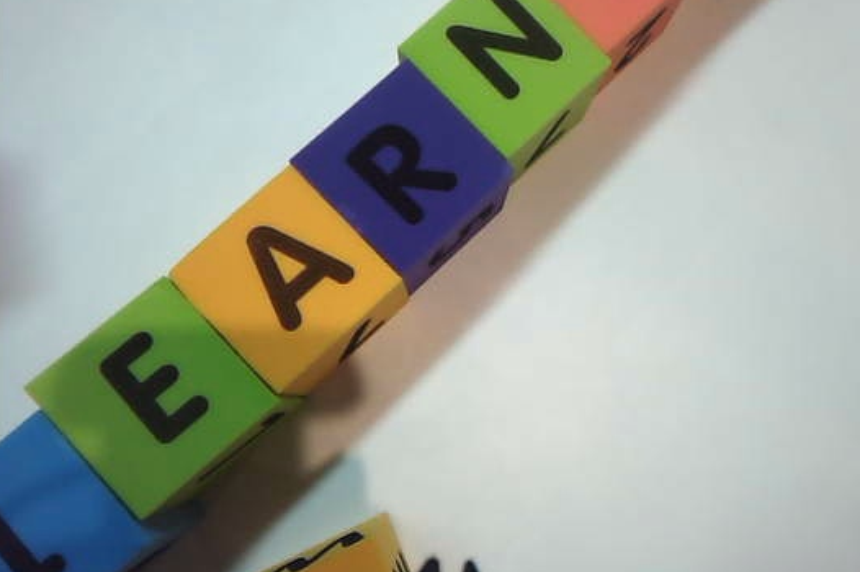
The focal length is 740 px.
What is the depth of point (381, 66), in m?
0.29
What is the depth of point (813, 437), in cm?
28.8
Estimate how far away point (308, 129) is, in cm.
28.2
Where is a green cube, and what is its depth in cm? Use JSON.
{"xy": [152, 397], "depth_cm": 19.3}
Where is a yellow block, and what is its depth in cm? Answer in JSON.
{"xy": [290, 283], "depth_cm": 20.2}
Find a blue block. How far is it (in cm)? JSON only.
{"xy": [403, 164], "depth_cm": 21.1}
